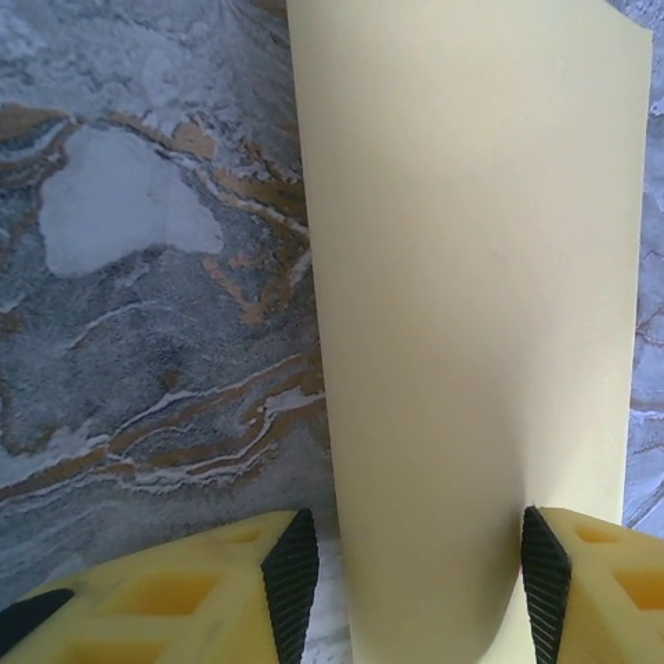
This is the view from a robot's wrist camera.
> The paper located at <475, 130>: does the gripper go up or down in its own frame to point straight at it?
up
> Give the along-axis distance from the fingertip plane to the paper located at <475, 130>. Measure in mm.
25
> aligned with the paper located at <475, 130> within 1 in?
no
